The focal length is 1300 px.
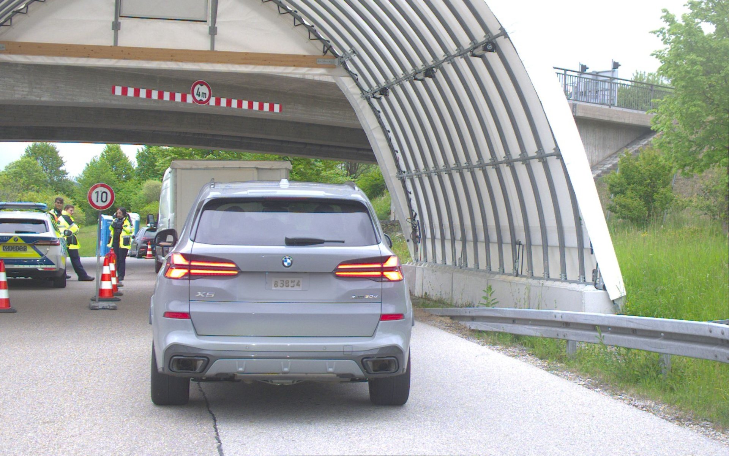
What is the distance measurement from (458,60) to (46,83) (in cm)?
1896

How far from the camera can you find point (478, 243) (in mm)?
23504

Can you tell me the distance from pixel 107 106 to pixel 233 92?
387 cm

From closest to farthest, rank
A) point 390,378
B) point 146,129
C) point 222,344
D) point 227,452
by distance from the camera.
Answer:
point 227,452 < point 222,344 < point 390,378 < point 146,129

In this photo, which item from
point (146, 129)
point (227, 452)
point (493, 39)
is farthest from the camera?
point (146, 129)

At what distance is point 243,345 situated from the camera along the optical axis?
9.09 metres

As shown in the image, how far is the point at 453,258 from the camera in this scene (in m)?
25.3

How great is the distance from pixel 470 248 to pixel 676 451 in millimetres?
15623

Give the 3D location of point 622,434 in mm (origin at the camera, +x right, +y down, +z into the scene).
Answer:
(1818, 1465, 9085)

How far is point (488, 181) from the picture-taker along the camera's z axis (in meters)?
21.8

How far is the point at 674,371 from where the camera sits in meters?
11.9

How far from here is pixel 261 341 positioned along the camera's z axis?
359 inches

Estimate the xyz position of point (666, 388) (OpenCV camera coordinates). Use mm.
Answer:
(2728, 1463, 11638)

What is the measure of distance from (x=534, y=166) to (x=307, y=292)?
10.7 meters

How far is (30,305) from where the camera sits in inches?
798

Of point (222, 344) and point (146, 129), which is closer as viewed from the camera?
point (222, 344)

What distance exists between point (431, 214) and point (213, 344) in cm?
1725

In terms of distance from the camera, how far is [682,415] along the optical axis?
34.0 ft

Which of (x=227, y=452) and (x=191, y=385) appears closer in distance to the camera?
(x=227, y=452)

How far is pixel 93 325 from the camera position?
17051 mm

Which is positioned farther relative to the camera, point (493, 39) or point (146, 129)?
point (146, 129)

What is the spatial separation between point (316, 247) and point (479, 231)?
14113 millimetres

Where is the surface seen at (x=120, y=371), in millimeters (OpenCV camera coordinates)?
(-2268, 1377, 12232)
